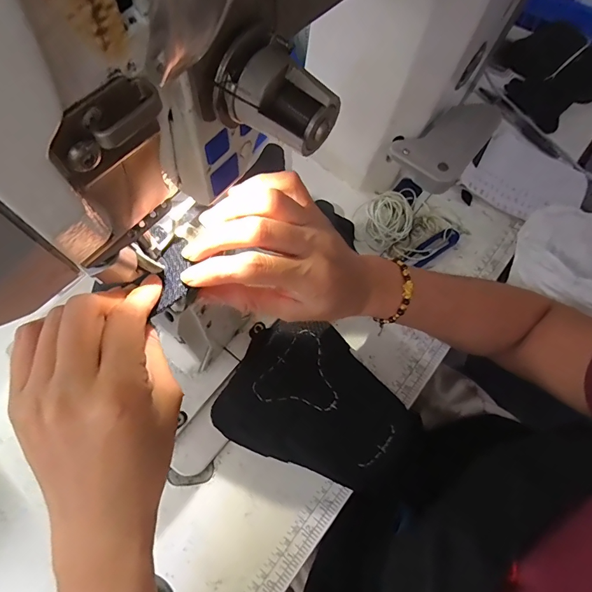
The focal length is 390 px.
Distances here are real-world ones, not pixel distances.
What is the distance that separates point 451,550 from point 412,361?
7.24 inches

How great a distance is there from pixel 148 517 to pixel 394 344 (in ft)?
0.926

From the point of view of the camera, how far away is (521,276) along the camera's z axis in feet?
1.289

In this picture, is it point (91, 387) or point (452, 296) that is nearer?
point (91, 387)

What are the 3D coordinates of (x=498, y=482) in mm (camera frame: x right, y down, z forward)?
(137, 126, 263)

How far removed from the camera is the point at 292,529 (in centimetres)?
33.5

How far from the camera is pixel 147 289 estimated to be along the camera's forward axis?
20.9 centimetres

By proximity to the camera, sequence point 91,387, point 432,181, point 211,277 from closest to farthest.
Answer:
1. point 91,387
2. point 211,277
3. point 432,181

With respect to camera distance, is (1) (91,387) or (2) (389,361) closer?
(1) (91,387)

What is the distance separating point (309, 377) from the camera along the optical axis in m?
0.321

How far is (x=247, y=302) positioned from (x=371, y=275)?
96 mm

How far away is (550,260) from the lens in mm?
380

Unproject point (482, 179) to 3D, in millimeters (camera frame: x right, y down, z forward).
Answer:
(220, -138, 456)

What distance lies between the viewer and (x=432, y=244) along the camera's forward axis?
43.7cm

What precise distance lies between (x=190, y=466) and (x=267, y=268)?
0.788 ft

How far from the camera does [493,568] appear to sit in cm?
20.9

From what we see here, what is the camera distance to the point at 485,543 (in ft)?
0.728

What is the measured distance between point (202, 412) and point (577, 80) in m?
0.623

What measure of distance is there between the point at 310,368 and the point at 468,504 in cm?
14.8

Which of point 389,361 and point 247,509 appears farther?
point 389,361

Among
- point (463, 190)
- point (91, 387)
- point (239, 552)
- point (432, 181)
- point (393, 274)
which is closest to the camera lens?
point (91, 387)

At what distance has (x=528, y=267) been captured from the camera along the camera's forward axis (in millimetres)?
387

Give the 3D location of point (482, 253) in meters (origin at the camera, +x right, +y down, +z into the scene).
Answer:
(0.210, -0.048, 0.436)
